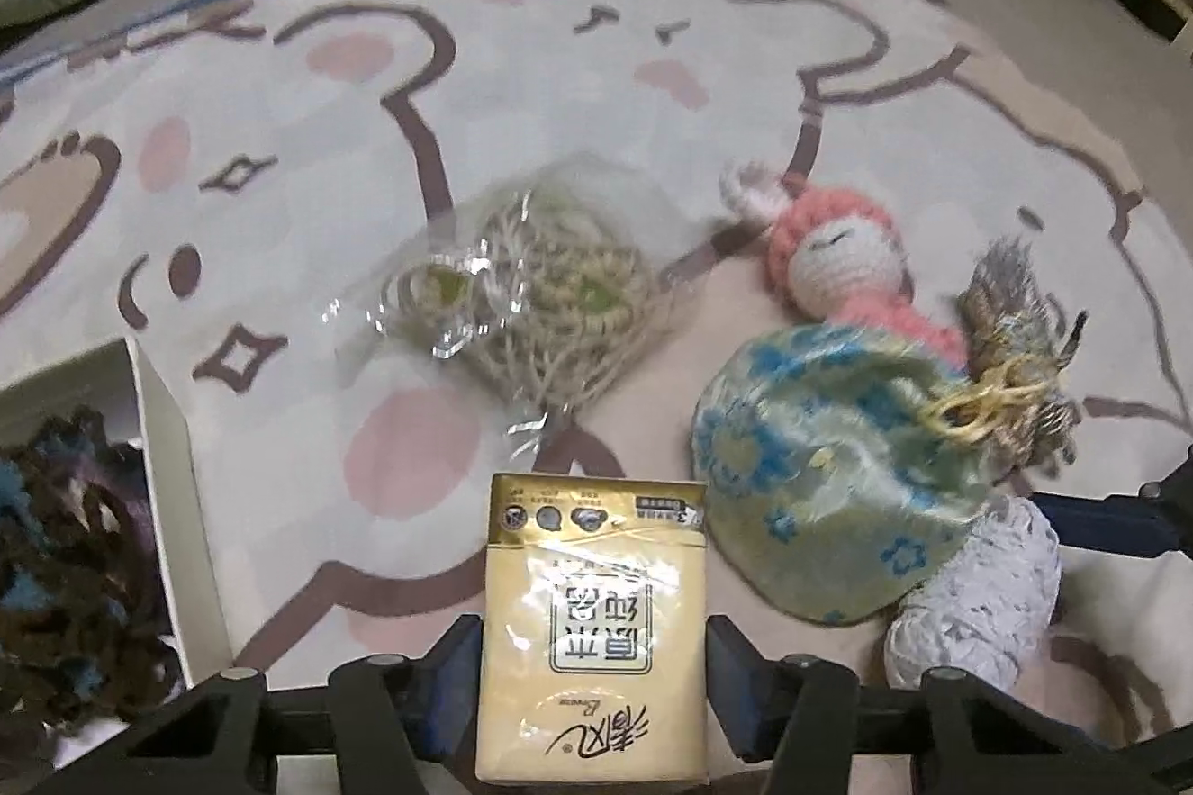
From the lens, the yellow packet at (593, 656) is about 14.1 centimetres away.
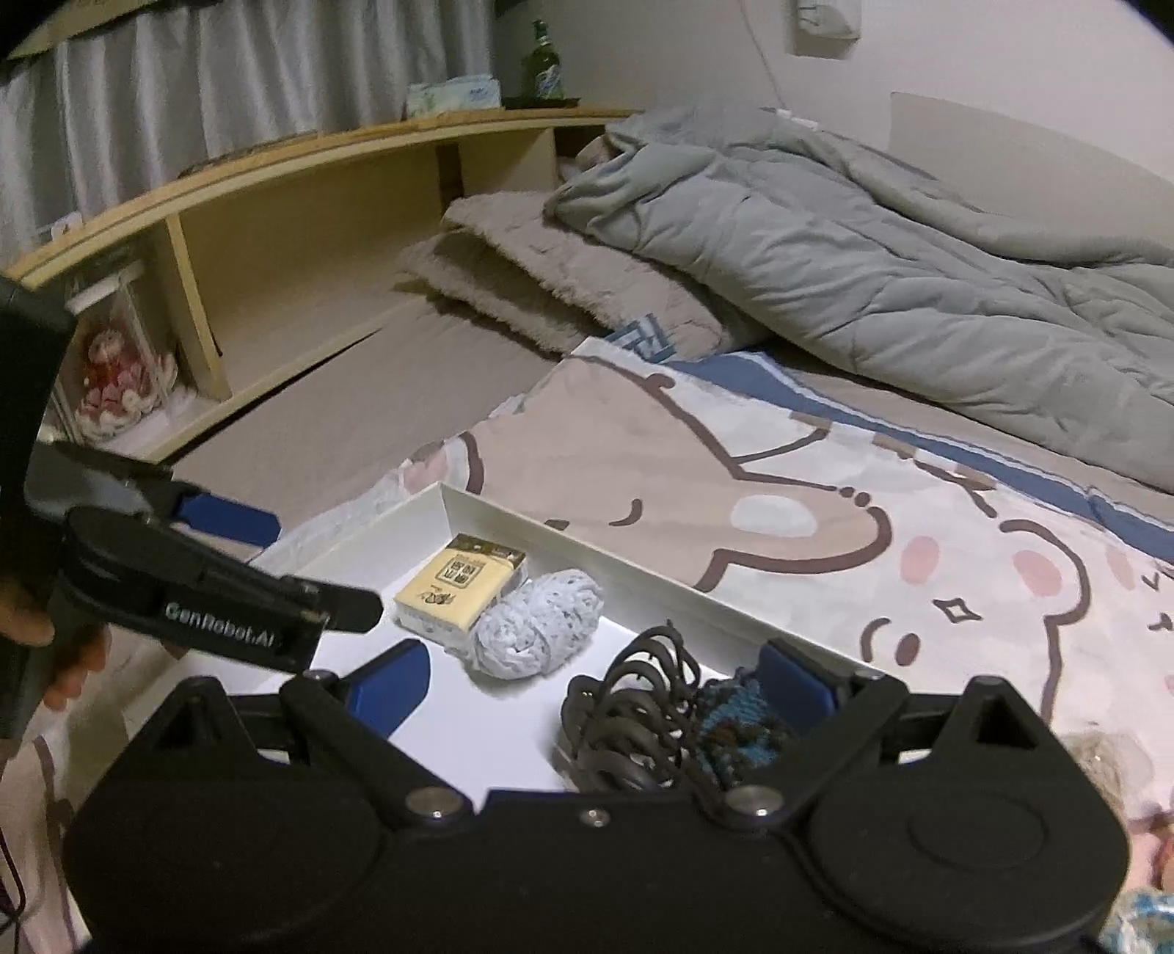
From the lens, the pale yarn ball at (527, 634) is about 27.5 centimetres away.
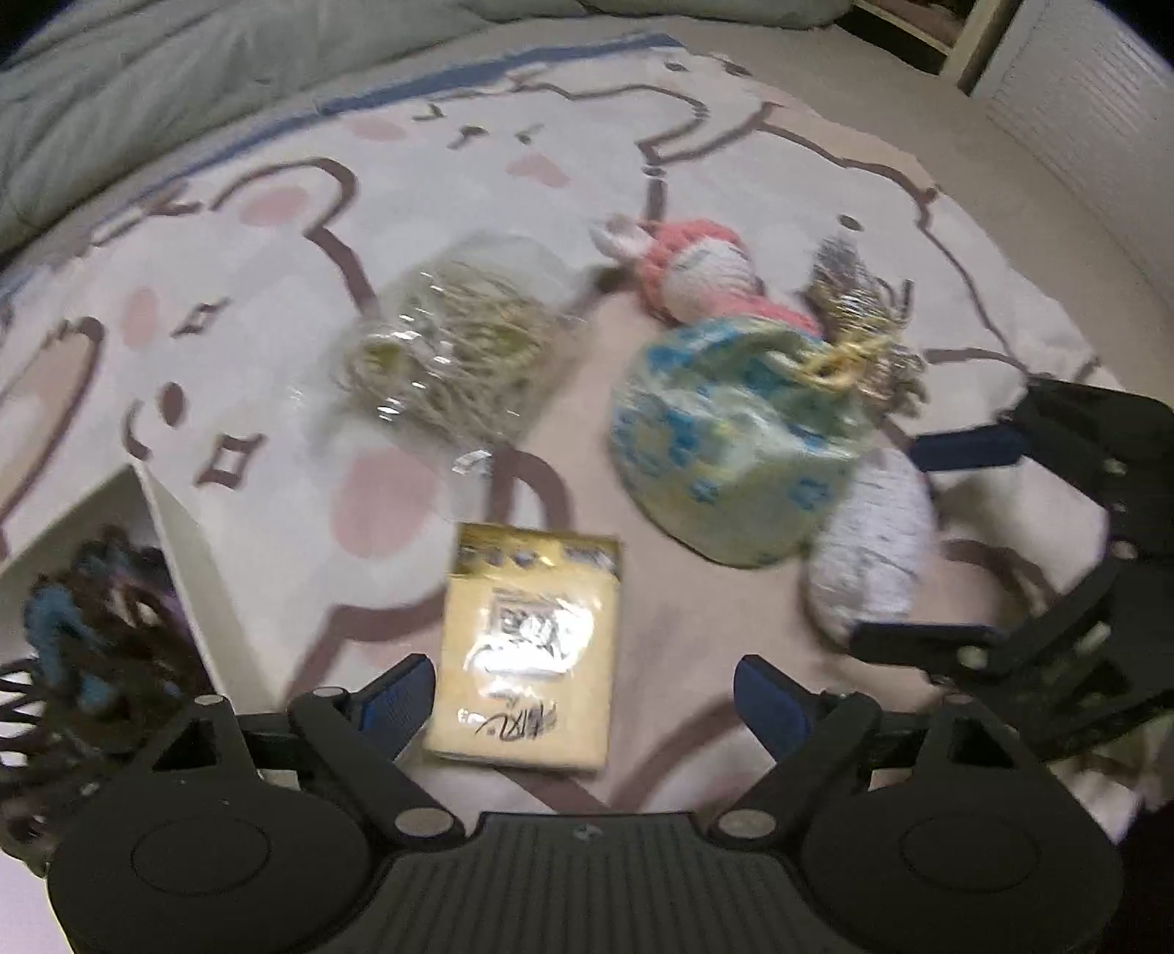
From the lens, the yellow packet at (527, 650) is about 15.4 centimetres away.
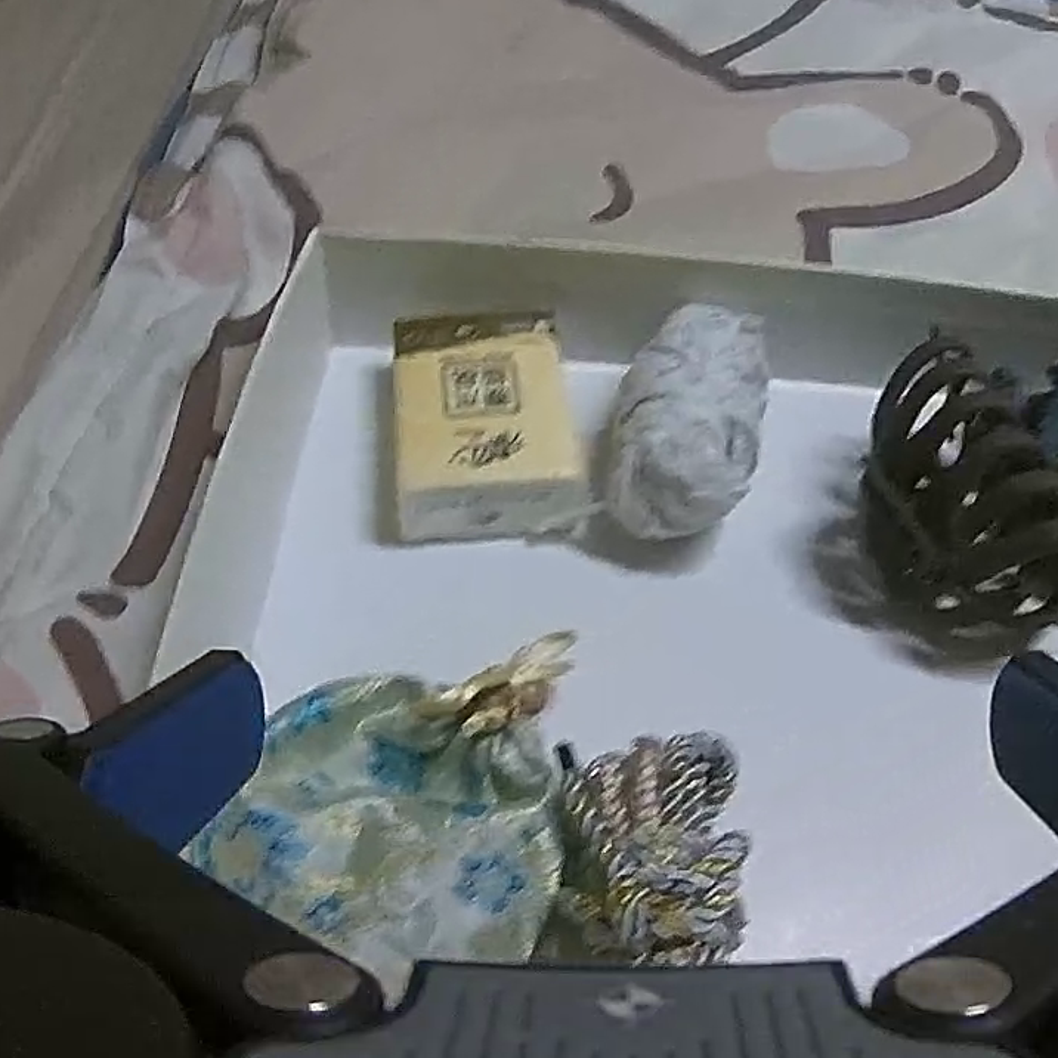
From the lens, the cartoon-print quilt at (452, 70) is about 46.7 centimetres away.
